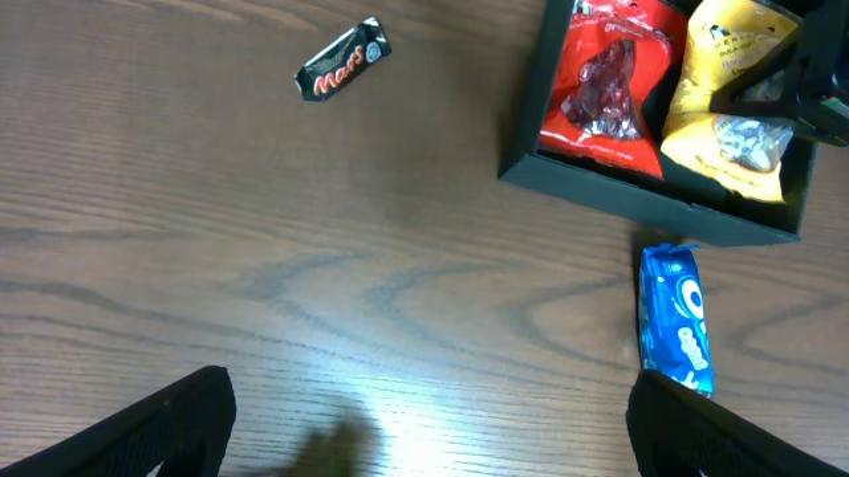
**Poking the blue Oreo pack at pixel column 673, row 331 so it drifts toward the small sweet at pixel column 342, row 60: right or left side, as the camera sees it?**
Right

**If the robot exchanged the positions of the blue Oreo pack at pixel column 673, row 331 and the small sweet at pixel column 342, row 60, would the small sweet at pixel column 342, row 60 appear on the right or left of the blue Oreo pack at pixel column 673, row 331?**
Right

**If you cropped rows off the top of the photo one at a time, which of the blue Oreo pack at pixel column 673, row 331 or the small sweet at pixel column 342, row 60 would disappear first?**
The small sweet

